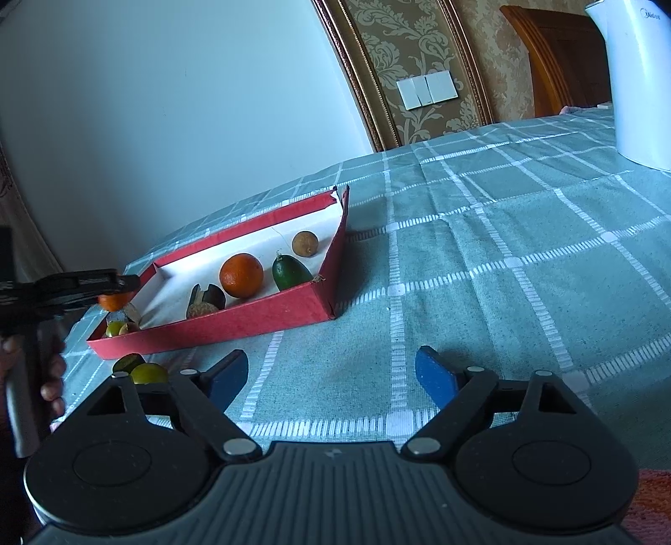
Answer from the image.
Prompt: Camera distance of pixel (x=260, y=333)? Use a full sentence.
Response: From where the picture was taken, pixel (x=260, y=333) is about 23.8 cm away.

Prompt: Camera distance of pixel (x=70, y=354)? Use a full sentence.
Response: From where the picture was taken, pixel (x=70, y=354) is about 38.3 cm away.

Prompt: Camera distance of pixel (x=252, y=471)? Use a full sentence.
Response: From where the picture was taken, pixel (x=252, y=471) is about 4.9 cm away.

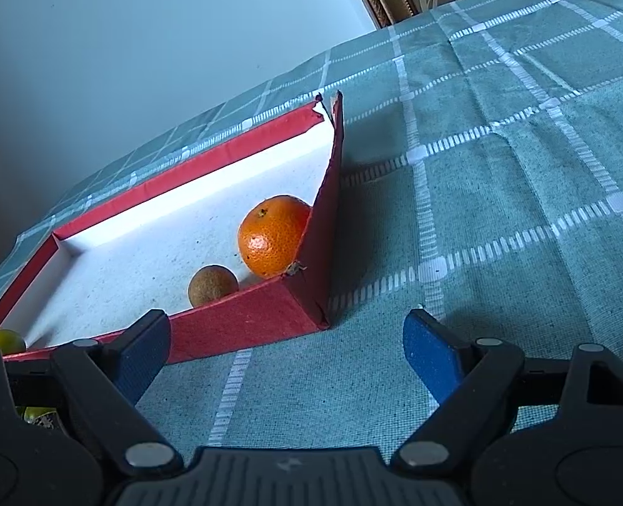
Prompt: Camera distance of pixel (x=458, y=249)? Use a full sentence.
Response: From where the picture was taken, pixel (x=458, y=249) is about 19.7 cm away.

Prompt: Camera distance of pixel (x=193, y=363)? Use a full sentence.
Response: From where the picture was taken, pixel (x=193, y=363) is about 22.5 cm away.

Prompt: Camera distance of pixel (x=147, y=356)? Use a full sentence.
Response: From where the picture was taken, pixel (x=147, y=356) is about 11.5 cm away.

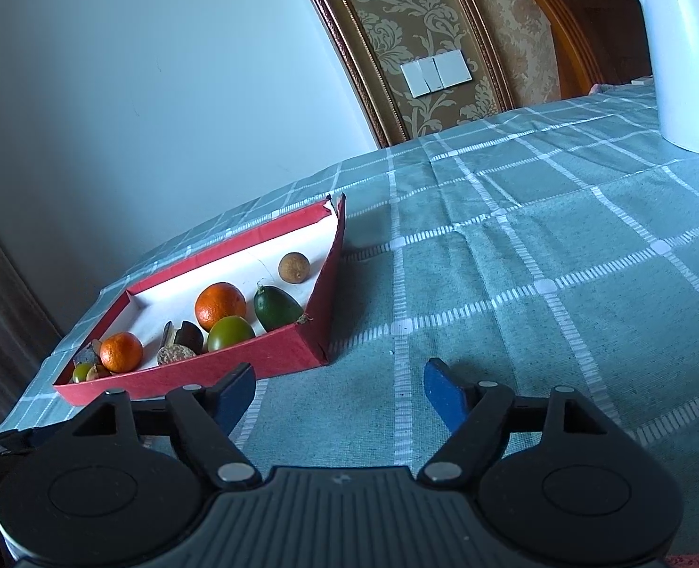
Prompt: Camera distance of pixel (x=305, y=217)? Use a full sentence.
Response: From where the picture was taken, pixel (x=305, y=217) is about 35.5 cm away.

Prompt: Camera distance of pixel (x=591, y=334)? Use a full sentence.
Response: From where the picture was taken, pixel (x=591, y=334) is about 14.1 cm away.

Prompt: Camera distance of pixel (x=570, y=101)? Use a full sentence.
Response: From where the picture was taken, pixel (x=570, y=101) is about 49.1 cm away.

